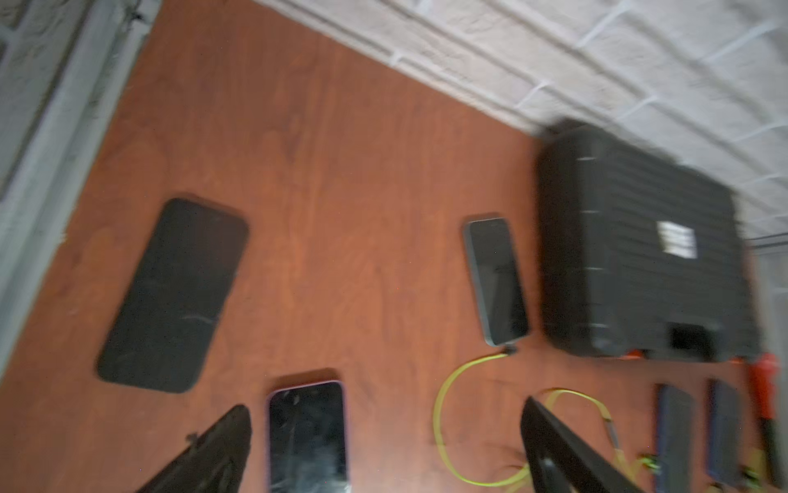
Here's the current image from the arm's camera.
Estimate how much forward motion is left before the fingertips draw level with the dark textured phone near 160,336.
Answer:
11.8 cm
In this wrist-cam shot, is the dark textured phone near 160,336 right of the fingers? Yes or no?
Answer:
no
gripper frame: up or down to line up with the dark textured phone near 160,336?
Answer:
down
